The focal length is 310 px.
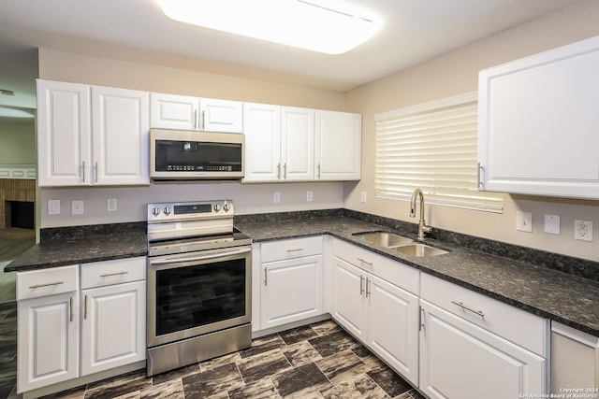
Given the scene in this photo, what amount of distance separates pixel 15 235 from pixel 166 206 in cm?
611

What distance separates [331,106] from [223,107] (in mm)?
1394

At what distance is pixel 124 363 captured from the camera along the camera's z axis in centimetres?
212

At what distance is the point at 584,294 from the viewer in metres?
1.43

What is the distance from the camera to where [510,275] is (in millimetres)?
1689

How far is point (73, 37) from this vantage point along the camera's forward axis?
212cm

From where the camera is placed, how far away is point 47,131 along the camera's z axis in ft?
6.91

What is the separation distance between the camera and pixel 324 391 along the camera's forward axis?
2020 mm

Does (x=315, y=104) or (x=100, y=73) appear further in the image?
(x=315, y=104)

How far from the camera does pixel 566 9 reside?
170cm

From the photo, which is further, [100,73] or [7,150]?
[7,150]

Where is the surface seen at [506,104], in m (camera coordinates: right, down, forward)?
(1.10, -0.51, 1.66)

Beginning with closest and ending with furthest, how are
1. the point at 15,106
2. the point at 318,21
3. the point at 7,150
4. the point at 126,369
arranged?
the point at 318,21
the point at 126,369
the point at 15,106
the point at 7,150

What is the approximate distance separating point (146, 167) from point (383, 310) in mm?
2026

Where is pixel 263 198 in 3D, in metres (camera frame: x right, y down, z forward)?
(-0.37, -0.01, 3.19)

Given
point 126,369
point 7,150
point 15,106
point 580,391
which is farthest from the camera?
point 7,150

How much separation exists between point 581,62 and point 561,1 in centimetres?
55

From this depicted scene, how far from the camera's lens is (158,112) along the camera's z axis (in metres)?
2.38

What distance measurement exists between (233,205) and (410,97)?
1.86m

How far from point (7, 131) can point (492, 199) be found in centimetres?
865

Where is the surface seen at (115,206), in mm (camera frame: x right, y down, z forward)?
(-1517, 62, 2590)

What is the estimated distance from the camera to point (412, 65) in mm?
2650

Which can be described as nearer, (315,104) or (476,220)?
(476,220)
